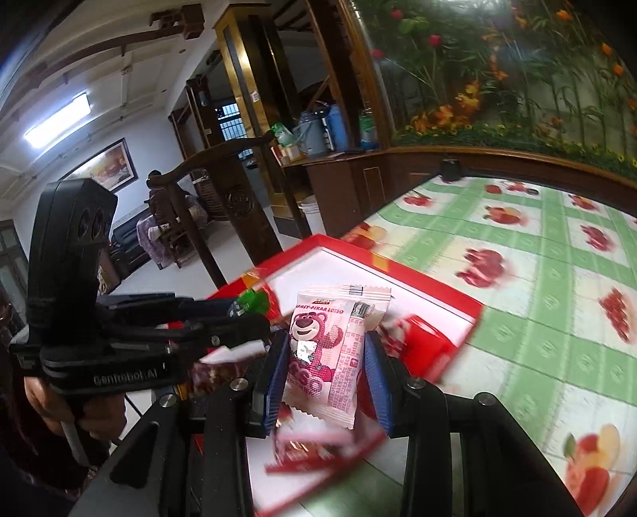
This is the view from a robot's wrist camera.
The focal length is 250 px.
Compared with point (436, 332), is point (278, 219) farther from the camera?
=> Yes
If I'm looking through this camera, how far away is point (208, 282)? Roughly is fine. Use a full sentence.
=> Point (208, 282) is at a depth of 2.2 metres.
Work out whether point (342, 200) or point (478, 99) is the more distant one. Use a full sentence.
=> Between point (342, 200) and point (478, 99), the object deeper in the scene is point (342, 200).
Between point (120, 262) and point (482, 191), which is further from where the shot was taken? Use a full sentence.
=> Out of point (482, 191) and point (120, 262), the one further from the camera is point (120, 262).
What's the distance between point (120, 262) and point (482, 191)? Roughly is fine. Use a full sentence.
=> The segment joining point (120, 262) and point (482, 191) has a length of 4.6 metres.
